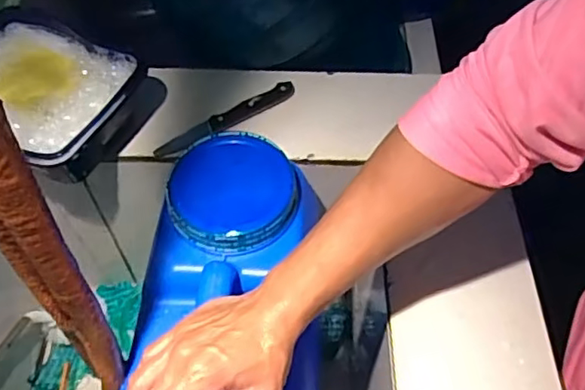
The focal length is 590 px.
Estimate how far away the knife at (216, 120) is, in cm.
66.7
